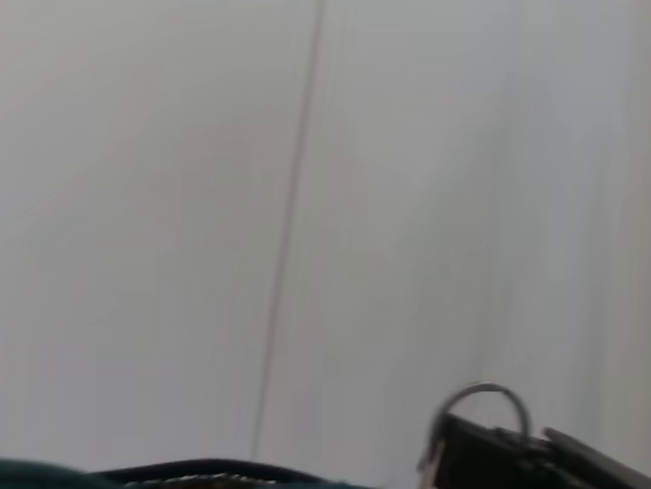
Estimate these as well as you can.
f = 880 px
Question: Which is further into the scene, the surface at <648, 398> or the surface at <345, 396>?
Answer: That's the surface at <648, 398>.

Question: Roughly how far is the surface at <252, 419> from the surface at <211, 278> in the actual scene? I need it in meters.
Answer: Just about 0.113 m.

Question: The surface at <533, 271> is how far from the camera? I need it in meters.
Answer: Its depth is about 1.057 m.

